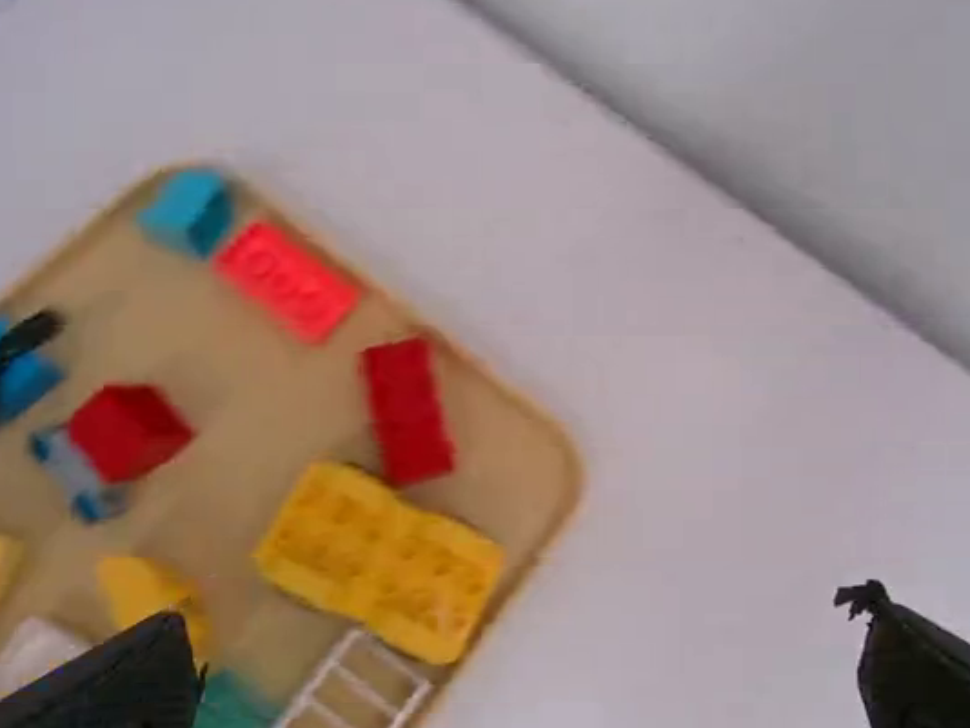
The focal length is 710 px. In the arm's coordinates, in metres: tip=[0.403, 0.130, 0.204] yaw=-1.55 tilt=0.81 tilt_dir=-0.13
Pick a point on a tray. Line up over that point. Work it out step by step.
Tray: pixel (293, 402)
Going straight down, the gripper lands at: (452, 642)
Offset right in the picture ≈ -0.076 m
Offset up in the picture ≈ 0.108 m
Picture right, in the arm's axes = (cos(yaw), sin(yaw)) = (cos(-1.55), sin(-1.55)) = (0.021, -1.000)
Picture up, in the arm's axes = (-sin(yaw), cos(yaw)) = (1.000, 0.021)
Move = offset right × picture right + offset up × picture up = -0.076 × (0.021, -1.000) + 0.108 × (1.000, 0.021) = (0.106, 0.078) m
Target = tip + move = (0.403, 0.130) + (0.106, 0.078) = (0.509, 0.208) m
Length of the move = √(0.106² + 0.078²) = 0.132 m
Lined up before moving (within 0.02 m)? 0.132 ≥ 0.02, so no
